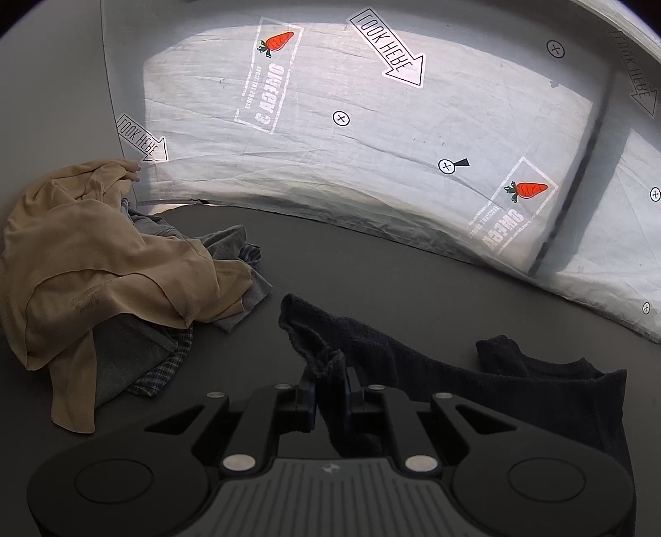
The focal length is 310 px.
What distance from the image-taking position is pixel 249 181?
1.864 ft

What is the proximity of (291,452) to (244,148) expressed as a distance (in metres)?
0.520

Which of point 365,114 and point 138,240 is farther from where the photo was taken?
point 365,114

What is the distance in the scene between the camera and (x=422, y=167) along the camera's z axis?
1.513 ft

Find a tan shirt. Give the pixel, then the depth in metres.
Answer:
(95, 264), 0.274 metres

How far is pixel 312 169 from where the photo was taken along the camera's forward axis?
1.751 ft

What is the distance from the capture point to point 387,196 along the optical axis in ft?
1.726

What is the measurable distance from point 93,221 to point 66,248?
0.048m

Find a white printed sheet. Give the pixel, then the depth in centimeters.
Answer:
[372, 145], 46.6 centimeters

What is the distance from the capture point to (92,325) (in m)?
0.250

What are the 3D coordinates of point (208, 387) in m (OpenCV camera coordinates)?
(-0.130, 0.093, 0.307)

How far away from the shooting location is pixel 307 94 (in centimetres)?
42.9

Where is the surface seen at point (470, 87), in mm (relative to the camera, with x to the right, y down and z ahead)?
(205, -309, 333)

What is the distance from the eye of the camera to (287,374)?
0.331 meters

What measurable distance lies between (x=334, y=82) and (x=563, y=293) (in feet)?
1.838

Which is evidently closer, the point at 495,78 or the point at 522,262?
the point at 495,78

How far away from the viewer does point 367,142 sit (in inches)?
18.28

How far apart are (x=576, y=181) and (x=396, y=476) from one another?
0.533 meters

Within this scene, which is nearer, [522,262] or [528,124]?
[528,124]
